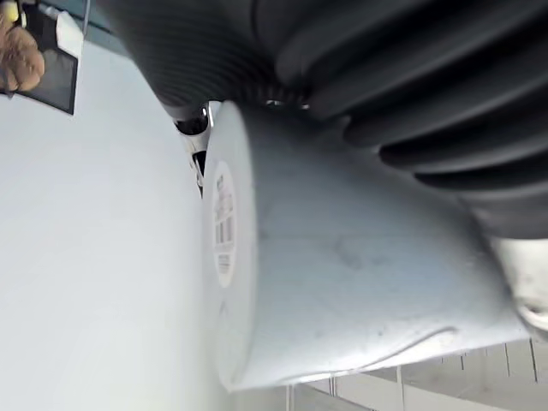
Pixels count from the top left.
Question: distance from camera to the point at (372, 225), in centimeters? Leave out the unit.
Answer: 6.6

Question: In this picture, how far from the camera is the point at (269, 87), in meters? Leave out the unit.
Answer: 0.074

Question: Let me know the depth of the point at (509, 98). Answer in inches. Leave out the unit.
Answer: 1.9

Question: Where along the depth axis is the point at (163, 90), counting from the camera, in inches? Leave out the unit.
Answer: 3.1

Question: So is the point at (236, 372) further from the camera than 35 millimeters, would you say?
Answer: yes

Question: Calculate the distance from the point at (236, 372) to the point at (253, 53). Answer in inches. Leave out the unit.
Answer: 3.2

